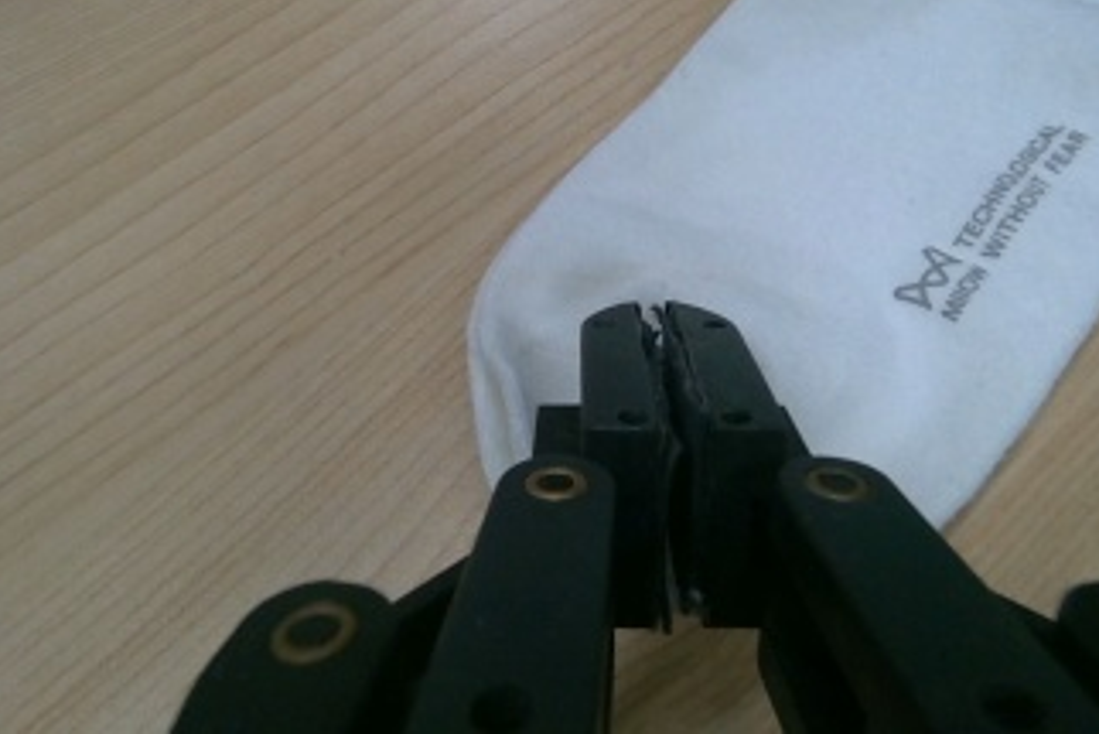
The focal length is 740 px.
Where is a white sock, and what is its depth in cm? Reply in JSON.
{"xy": [882, 182], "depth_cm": 12.4}
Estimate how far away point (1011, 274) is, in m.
0.111
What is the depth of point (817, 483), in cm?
6.8
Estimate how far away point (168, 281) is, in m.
0.138
